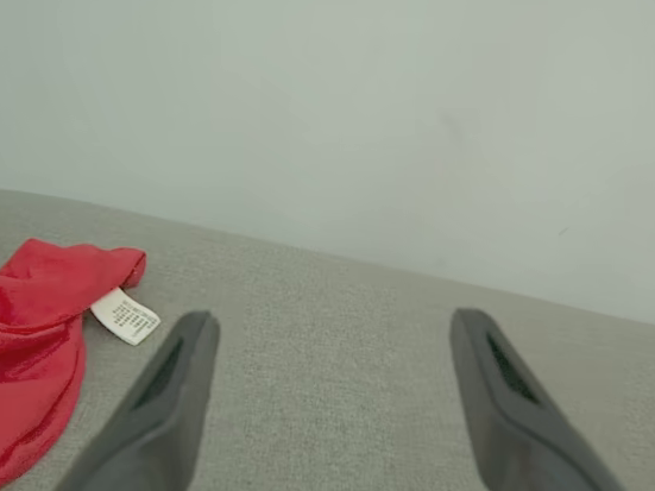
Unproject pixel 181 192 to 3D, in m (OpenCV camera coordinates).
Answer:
(-0.158, -0.057, 0.635)

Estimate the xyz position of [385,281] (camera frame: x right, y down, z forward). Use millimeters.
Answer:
(43, 27, 426)

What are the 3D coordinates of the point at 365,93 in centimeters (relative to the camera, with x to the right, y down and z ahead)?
(3.9, -15.3, 60.1)

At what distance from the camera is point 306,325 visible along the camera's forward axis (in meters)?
0.336

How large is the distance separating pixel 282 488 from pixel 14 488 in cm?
9.9

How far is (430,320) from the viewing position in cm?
37.8

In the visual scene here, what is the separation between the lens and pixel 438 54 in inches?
23.23

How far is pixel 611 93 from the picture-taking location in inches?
23.98

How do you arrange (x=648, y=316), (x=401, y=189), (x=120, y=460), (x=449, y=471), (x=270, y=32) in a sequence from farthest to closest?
(x=648, y=316) > (x=401, y=189) > (x=270, y=32) > (x=449, y=471) > (x=120, y=460)

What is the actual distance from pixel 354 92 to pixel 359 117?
0.083 feet

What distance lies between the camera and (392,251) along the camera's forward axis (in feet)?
2.188

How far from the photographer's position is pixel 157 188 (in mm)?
634

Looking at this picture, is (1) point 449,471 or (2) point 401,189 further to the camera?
(2) point 401,189

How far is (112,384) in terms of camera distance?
0.258 m

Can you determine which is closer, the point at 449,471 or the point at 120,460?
the point at 120,460

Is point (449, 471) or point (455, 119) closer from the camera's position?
point (449, 471)

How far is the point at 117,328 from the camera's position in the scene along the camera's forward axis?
0.937 feet

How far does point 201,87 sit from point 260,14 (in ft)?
0.300

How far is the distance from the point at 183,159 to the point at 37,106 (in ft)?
0.512

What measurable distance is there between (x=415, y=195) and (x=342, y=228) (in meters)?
0.087

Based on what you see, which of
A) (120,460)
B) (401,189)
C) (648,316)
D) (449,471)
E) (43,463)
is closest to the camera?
(120,460)

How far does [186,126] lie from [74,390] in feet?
1.346

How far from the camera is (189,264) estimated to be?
379mm
